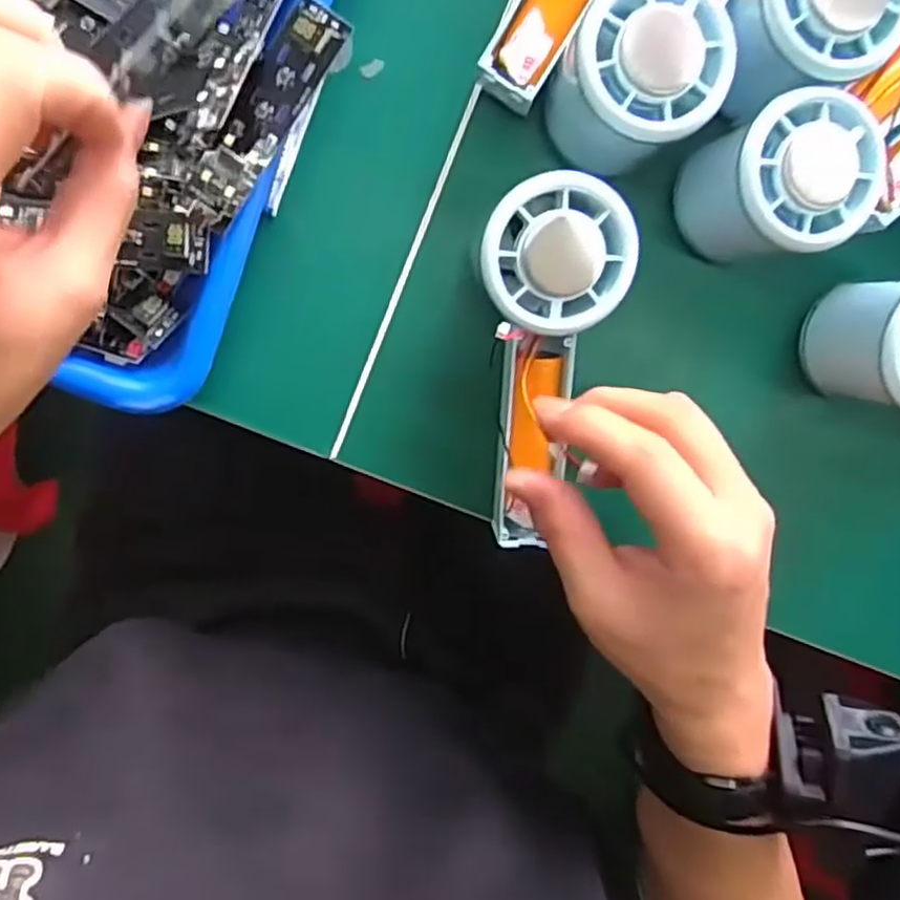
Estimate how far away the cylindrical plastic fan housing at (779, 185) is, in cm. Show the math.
Edges: (678, 174), (885, 174)
Actual size ~ 8.4 cm
Apparent size = 885 - 678 = 207 px
Focal length ~ 730 px
Distance from the camera = focal length * actual size / apparent size = 730 * 8.4 / 207 = 29.6 cm
